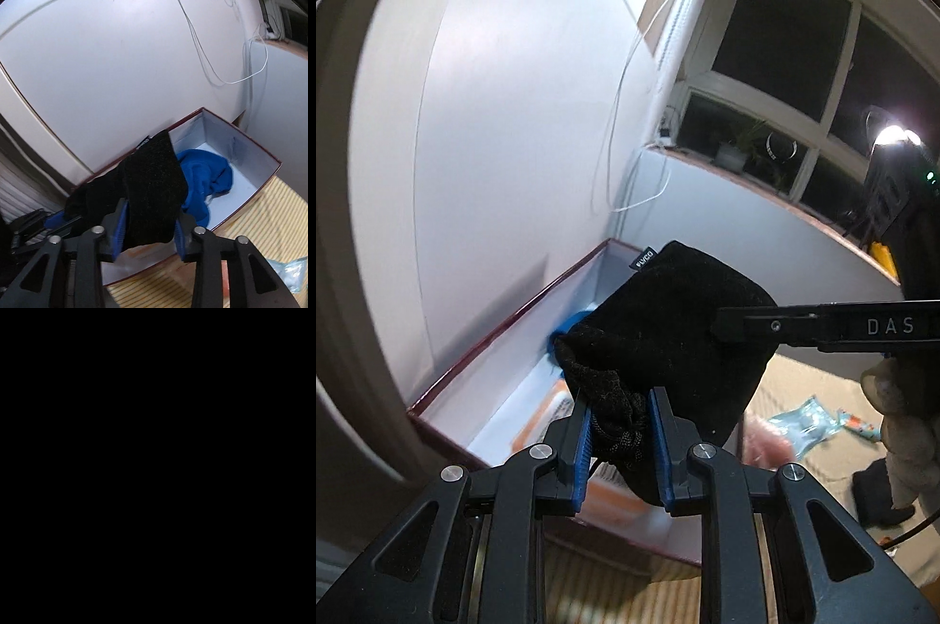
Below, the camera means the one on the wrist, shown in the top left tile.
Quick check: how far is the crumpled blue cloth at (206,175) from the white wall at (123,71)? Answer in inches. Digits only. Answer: 8.7
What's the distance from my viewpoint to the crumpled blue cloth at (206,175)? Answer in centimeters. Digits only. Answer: 24.2
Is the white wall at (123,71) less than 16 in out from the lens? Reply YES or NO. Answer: YES
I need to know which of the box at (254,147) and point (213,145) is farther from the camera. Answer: point (213,145)
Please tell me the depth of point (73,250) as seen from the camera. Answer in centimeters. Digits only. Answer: 5.7
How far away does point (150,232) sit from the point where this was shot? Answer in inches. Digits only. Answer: 3.9
